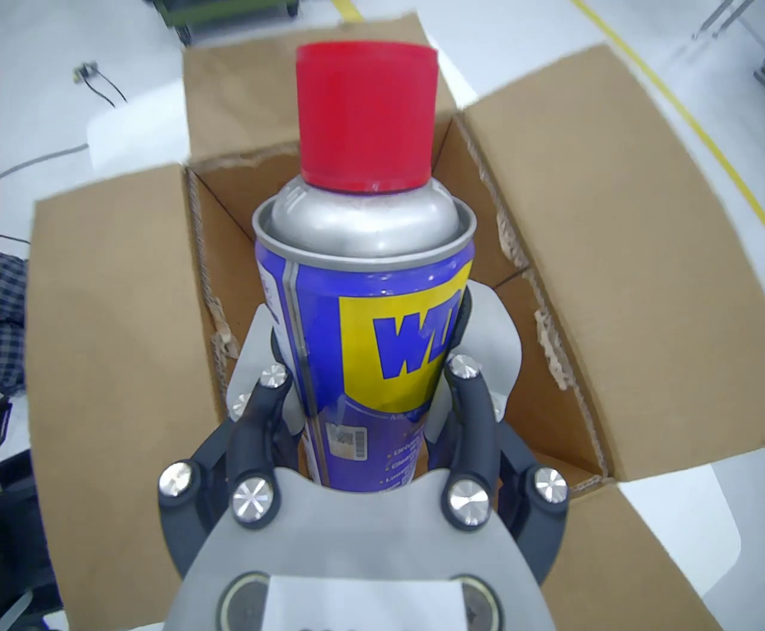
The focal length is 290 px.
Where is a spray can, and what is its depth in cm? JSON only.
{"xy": [365, 246], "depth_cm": 6.5}
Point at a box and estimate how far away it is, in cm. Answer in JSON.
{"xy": [617, 266], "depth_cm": 18.3}
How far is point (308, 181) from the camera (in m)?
0.071
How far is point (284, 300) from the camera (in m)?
0.074
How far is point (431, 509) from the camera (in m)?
0.056
